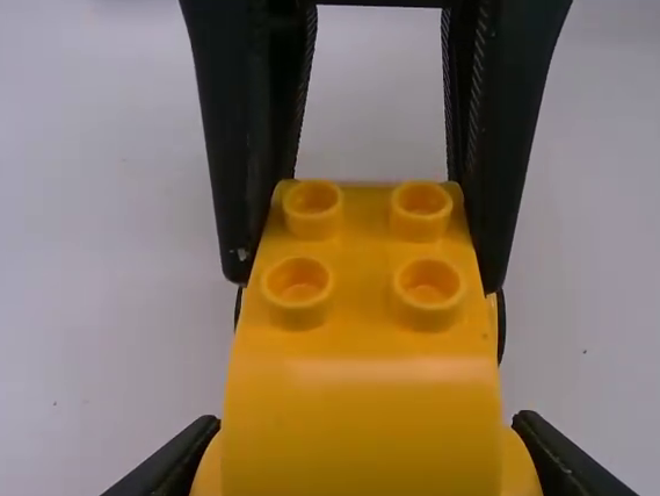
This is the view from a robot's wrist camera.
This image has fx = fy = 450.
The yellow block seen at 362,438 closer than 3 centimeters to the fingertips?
No.
